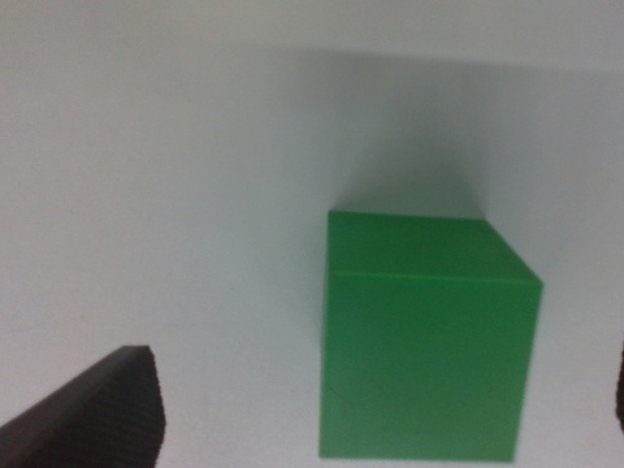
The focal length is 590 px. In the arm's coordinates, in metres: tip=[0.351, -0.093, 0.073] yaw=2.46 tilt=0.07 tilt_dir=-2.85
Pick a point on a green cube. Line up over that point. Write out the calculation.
Green cube: at (424, 337)
Where the gripper would land: (380, 332)
Error right in the picture: about 0.011 m
Error up in the picture: about -0.003 m
Picture right, in the arm's axes = (cos(yaw), sin(yaw)) = (cos(2.46), sin(2.46)) = (-0.777, 0.630)
Picture up, in the arm's axes = (-sin(yaw), cos(yaw)) = (-0.630, -0.777)
Move = error right * picture right + error up * picture up = 0.011 * (-0.777, 0.630) + (-0.003) * (-0.630, -0.777) = (-0.007, 0.009) m
Goal = tip + move = (0.351, -0.093) + (-0.007, 0.009) = (0.344, -0.084) m
Distance to move = sqrt((-0.007)^2 + 0.009^2) = 0.011 m
Lined up already (within 0.02 m)? 0.011 < 0.02, so yes
